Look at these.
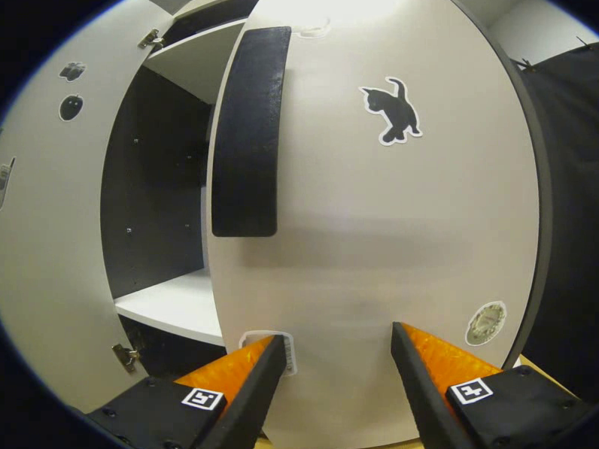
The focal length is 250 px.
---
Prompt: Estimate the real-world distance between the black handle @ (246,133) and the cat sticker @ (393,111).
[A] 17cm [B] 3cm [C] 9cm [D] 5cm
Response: [C] 9cm

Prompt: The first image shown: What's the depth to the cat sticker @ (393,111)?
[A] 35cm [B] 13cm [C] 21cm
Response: [B] 13cm

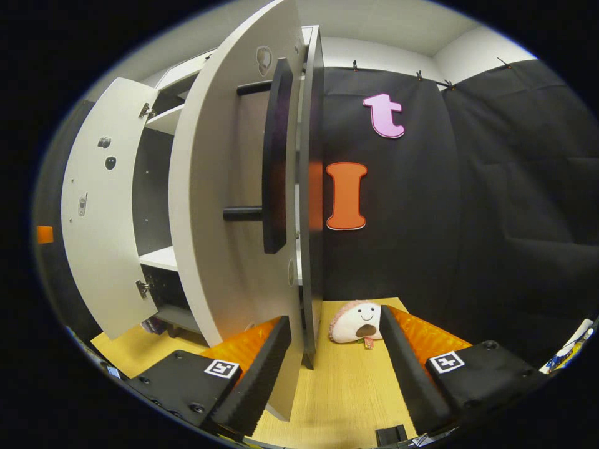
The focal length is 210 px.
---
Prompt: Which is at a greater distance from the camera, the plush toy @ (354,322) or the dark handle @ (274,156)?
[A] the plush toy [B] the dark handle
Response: [A] the plush toy

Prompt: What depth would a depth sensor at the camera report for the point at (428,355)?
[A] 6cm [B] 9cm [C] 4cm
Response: [A] 6cm

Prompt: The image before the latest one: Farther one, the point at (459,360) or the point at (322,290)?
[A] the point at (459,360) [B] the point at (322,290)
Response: [B] the point at (322,290)

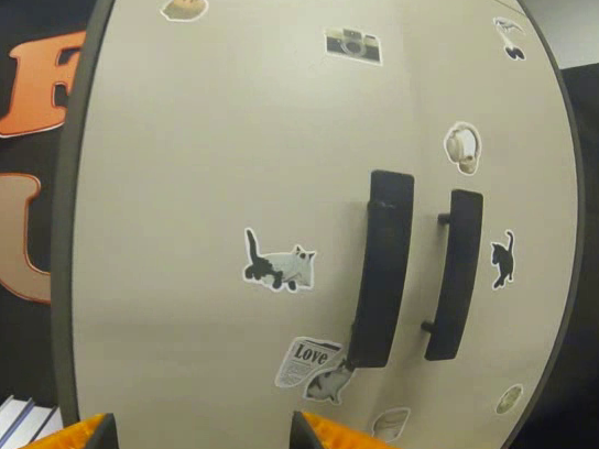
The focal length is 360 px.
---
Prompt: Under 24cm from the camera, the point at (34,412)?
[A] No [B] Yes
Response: [A] No

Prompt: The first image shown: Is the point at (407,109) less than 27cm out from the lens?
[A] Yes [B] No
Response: [A] Yes

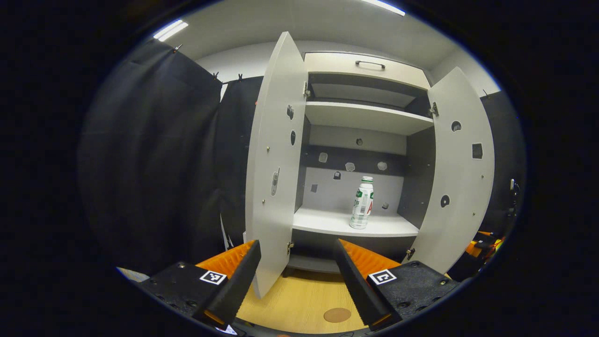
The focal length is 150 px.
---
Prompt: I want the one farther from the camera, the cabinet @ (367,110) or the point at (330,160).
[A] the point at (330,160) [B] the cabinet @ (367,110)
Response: [A] the point at (330,160)

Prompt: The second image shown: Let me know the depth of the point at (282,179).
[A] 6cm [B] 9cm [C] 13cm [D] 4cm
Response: [C] 13cm

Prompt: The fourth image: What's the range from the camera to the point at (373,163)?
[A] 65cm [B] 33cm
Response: [A] 65cm

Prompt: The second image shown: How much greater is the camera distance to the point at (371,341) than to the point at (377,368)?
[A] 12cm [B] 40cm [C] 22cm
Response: [A] 12cm

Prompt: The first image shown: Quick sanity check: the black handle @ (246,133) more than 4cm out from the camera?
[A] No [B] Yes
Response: [B] Yes

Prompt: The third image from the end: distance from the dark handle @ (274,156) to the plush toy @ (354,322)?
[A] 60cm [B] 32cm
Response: [A] 60cm

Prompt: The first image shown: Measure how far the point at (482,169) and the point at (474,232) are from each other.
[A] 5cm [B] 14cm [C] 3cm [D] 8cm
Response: [A] 5cm

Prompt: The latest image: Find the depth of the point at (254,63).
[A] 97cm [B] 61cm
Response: [A] 97cm

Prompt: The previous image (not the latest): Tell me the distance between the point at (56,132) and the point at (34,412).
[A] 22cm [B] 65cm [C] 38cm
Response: [B] 65cm

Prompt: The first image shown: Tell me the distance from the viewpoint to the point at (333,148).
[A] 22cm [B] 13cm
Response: [B] 13cm

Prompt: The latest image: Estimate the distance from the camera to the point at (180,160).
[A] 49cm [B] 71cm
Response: [B] 71cm

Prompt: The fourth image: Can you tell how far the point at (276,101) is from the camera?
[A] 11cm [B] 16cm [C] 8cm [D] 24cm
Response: [D] 24cm

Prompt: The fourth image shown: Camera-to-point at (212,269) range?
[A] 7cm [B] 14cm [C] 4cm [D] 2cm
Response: [A] 7cm

